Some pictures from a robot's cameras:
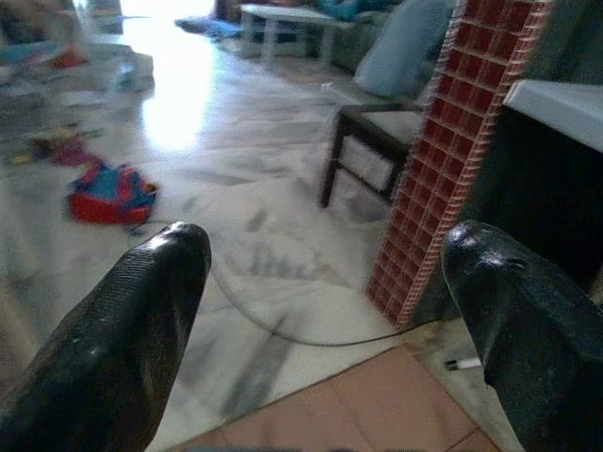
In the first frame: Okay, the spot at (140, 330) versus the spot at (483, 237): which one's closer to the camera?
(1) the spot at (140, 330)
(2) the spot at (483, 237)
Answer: (1) the spot at (140, 330)
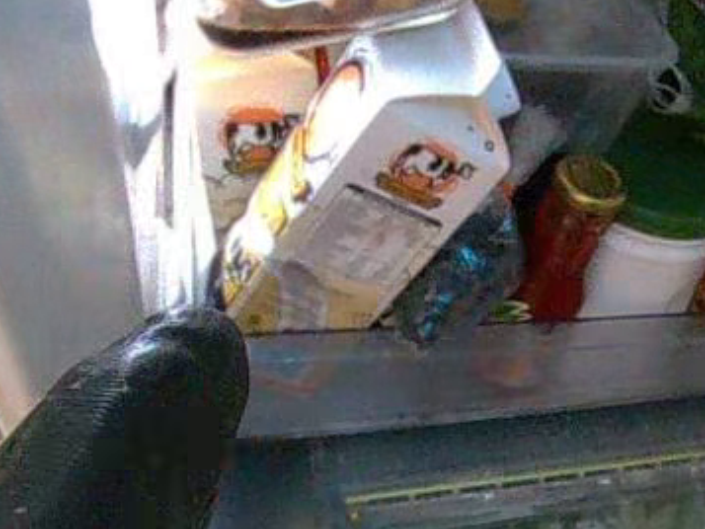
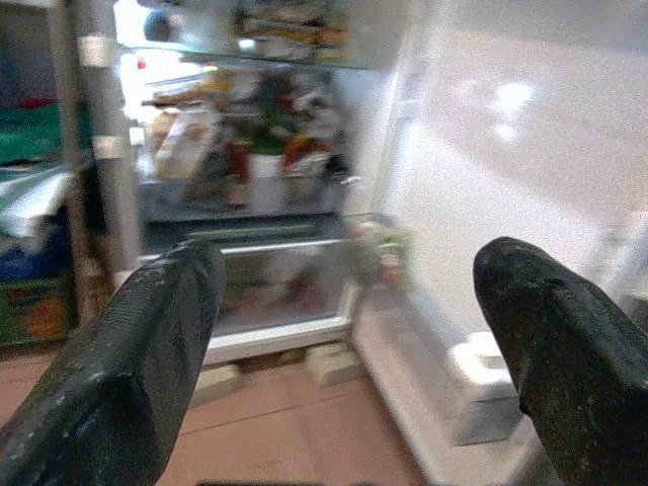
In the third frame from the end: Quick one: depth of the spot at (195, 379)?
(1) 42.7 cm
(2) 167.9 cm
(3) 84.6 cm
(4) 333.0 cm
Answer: (3) 84.6 cm
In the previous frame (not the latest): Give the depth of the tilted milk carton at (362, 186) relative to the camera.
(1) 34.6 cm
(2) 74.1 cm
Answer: (1) 34.6 cm
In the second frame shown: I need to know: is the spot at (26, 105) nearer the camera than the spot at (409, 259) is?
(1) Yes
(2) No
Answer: (1) Yes
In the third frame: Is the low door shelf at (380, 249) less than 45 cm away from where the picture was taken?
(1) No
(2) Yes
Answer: (1) No
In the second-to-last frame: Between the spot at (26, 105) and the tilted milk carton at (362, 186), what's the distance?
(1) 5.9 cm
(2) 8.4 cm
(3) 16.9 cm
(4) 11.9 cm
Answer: (3) 16.9 cm
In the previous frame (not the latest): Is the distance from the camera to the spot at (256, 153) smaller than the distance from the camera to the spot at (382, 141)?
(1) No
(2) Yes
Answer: (1) No
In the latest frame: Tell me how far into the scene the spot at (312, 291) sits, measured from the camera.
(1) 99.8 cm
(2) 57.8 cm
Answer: (1) 99.8 cm
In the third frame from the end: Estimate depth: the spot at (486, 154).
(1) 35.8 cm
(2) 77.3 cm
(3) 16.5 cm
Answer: (2) 77.3 cm
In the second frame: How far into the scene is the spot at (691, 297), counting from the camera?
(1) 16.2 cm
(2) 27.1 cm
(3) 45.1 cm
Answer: (3) 45.1 cm
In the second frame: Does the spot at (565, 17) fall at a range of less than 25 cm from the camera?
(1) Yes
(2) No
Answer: (2) No
